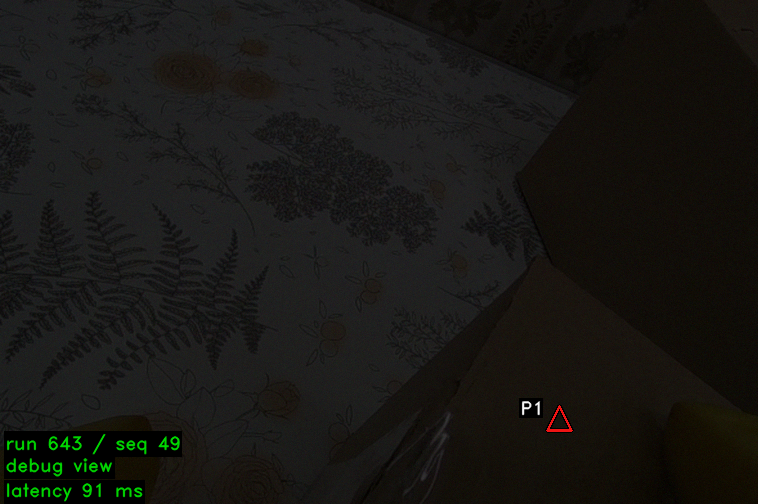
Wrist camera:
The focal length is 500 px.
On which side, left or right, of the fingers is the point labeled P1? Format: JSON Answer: {"value": "right"}
